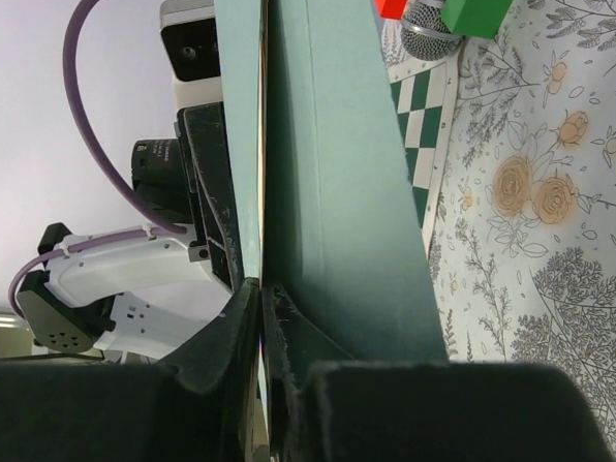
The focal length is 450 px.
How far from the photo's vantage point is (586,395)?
229 mm

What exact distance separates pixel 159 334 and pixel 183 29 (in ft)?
1.275

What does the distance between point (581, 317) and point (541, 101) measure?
129 millimetres

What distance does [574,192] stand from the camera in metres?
0.250

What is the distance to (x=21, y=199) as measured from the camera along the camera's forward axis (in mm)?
785

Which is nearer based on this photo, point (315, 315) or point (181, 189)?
point (315, 315)

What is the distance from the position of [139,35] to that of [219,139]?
0.516 meters

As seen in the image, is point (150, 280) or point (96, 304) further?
point (96, 304)

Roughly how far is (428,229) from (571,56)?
0.183 metres

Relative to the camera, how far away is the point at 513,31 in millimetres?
314

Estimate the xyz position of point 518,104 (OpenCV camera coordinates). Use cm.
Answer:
(13.5, -8.2, 30.2)

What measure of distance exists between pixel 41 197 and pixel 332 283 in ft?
2.781

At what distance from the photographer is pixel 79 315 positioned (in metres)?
0.456

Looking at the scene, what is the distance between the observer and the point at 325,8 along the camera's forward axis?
0.332 feet

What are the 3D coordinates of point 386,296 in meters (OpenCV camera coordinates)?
(0.016, 0.014, 0.099)

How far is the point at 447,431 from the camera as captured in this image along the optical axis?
3.1 centimetres

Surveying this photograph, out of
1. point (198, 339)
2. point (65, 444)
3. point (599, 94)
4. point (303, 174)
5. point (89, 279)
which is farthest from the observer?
point (89, 279)

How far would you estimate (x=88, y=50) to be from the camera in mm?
651

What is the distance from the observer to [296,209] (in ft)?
0.394

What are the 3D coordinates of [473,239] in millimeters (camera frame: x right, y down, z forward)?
(120, 6, 339)

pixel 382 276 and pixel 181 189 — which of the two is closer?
pixel 382 276

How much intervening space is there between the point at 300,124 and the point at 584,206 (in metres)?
0.192

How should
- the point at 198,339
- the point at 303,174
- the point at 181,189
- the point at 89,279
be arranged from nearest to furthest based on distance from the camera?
the point at 198,339 < the point at 303,174 < the point at 181,189 < the point at 89,279
